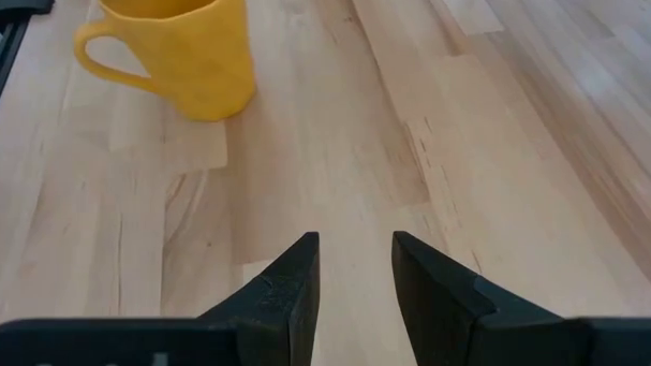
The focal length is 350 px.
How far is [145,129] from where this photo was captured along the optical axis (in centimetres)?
28.3

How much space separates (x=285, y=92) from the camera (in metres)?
0.299

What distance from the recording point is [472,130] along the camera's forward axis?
274mm

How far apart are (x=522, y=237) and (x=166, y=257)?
235 mm

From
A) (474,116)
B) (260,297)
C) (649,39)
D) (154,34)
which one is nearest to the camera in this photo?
(260,297)

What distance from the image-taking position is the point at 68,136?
28.1 centimetres

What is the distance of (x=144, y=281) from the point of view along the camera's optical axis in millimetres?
218

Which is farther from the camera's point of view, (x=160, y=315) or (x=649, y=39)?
(x=649, y=39)

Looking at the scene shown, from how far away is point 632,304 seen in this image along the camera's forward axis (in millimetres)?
205

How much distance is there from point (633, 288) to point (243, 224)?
0.248m

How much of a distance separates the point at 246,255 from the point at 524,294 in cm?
17.5

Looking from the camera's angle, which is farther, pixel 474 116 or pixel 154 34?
pixel 474 116

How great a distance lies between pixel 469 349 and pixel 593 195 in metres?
0.245

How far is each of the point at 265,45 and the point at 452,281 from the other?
1.029 feet

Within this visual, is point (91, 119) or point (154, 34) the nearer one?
point (154, 34)

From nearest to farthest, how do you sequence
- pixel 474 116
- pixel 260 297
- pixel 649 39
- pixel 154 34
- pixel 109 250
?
1. pixel 260 297
2. pixel 154 34
3. pixel 109 250
4. pixel 474 116
5. pixel 649 39

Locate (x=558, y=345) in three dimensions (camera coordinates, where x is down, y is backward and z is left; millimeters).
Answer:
(19, -41, -28)

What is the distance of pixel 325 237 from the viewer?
0.231m

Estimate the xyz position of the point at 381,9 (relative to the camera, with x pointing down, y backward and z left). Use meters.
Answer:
(-0.180, -0.358, -0.058)

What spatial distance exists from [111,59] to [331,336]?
1.047ft

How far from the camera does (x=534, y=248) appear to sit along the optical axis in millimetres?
224

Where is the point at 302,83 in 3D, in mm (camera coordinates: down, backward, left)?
(-88, -305, 20)

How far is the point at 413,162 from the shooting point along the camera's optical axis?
0.260 m
